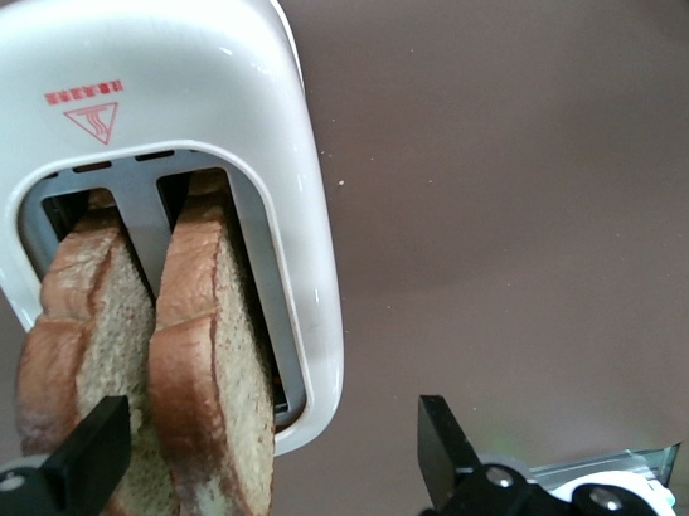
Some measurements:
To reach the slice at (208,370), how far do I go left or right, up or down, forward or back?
1.7cm to the left, then 2.3cm up, then 2.8cm back
